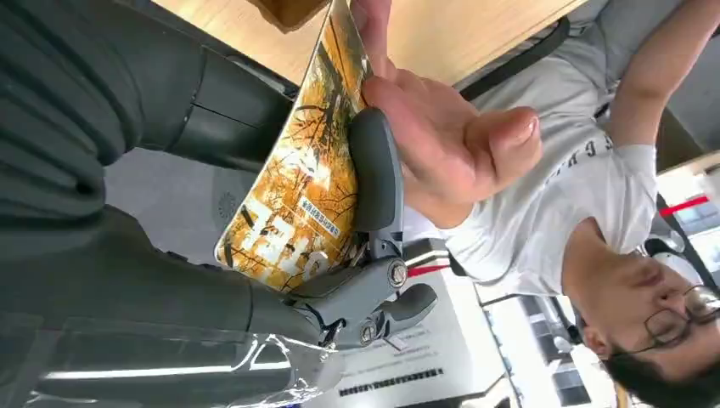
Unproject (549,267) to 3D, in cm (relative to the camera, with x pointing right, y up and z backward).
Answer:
(34.0, -10.9, -65.7)

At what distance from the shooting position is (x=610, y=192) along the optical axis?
0.675 meters

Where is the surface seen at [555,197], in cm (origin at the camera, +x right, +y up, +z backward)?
(36.2, 1.6, -67.9)

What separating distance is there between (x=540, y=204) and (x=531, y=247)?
84 millimetres

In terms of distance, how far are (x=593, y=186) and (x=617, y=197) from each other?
4.5cm

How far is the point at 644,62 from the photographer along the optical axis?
27.58 inches

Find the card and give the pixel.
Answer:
(292, 200)

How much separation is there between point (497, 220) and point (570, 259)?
0.461 ft

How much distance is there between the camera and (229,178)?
1.387 m

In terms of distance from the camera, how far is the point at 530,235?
659mm

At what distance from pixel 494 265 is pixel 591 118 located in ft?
1.326

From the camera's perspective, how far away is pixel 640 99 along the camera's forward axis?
0.719m

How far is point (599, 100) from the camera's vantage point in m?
0.801

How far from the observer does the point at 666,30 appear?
0.664 meters

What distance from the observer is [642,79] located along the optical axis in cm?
71.1
